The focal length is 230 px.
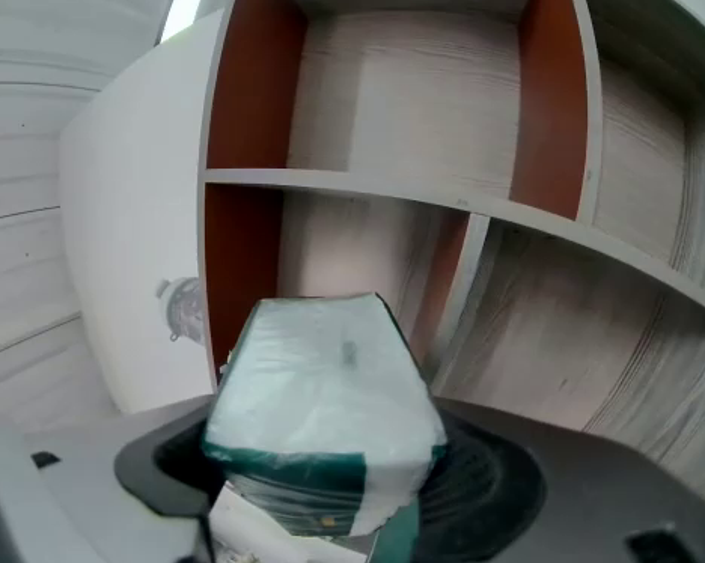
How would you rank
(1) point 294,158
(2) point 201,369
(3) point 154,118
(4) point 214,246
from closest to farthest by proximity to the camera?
(4) point 214,246
(1) point 294,158
(3) point 154,118
(2) point 201,369

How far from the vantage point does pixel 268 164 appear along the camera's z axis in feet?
0.763

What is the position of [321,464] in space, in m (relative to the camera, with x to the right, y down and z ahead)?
(-0.008, 0.061, 0.062)

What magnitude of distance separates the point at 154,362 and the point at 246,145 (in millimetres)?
736

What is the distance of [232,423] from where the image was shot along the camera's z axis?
0.069m

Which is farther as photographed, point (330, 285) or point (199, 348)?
point (199, 348)

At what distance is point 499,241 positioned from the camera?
0.749 feet

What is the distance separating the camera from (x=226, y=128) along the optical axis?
163 mm

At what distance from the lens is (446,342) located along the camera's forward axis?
5.51 inches

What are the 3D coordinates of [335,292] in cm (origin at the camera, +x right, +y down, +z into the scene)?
(-2.2, 1.5, 29.8)

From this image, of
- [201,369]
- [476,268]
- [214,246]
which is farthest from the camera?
[201,369]

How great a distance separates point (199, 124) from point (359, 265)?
35.5 centimetres

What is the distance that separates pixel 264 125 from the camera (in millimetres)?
206

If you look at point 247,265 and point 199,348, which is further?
point 199,348

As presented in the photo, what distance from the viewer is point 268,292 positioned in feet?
0.990

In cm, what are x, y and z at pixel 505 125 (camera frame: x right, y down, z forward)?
(16.4, -16.0, 19.3)

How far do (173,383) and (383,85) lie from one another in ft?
2.763

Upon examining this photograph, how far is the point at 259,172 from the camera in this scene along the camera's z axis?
0.473 ft

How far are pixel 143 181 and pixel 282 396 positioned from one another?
1.873ft

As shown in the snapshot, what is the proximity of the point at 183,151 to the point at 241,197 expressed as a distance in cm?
25.6

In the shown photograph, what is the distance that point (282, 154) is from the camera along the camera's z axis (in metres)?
0.249

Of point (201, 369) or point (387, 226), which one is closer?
point (387, 226)

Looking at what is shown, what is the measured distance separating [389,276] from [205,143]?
23.4 centimetres
